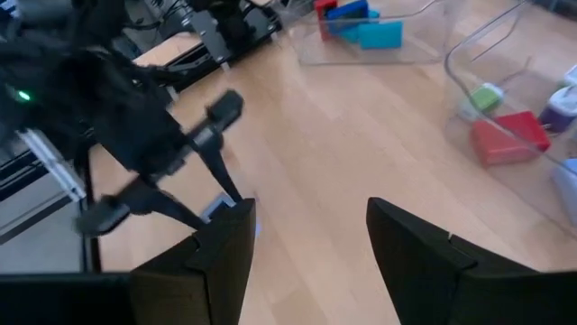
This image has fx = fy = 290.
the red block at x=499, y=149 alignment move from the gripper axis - 0.210 m right and 0.040 m down
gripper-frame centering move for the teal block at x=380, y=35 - 0.128 m right and 0.077 m up
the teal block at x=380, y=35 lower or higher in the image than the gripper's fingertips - higher
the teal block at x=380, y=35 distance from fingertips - 0.408 m
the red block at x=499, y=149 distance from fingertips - 0.287 m
